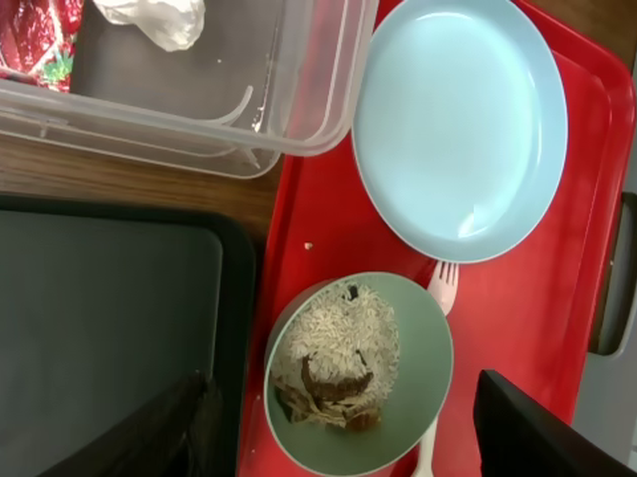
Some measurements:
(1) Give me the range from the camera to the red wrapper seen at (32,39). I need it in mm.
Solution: 197 millimeters
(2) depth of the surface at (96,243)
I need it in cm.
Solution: 22.7 centimeters
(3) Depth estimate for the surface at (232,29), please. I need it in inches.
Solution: 9.5 inches
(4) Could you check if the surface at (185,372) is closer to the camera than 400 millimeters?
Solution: yes
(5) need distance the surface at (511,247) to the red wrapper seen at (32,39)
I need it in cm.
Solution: 30.7 centimeters
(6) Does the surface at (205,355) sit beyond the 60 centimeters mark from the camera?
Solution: no
